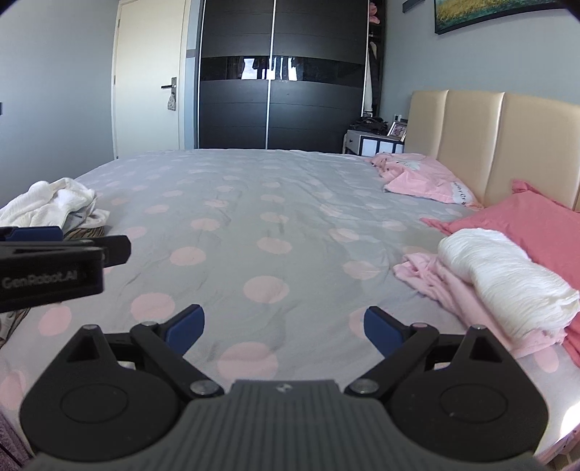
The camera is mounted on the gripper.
I need to know: is the spot at x=141, y=63 nearer the camera than the spot at x=224, y=177 is? Answer in JSON.
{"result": false}
What's the z-distance of the spot at x=247, y=145 from the camera in cm? No need to be exact. Answer in JSON.
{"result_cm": 254}
In three-dimensional space, how far apart are the spot at x=141, y=63 and the spot at x=399, y=56 in cm? No need to be exact. Answer in JSON.
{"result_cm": 248}
Which has the lower depth value, the spot at x=304, y=54 or the spot at x=399, y=56? Answer in JSON.
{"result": "spot at x=399, y=56"}
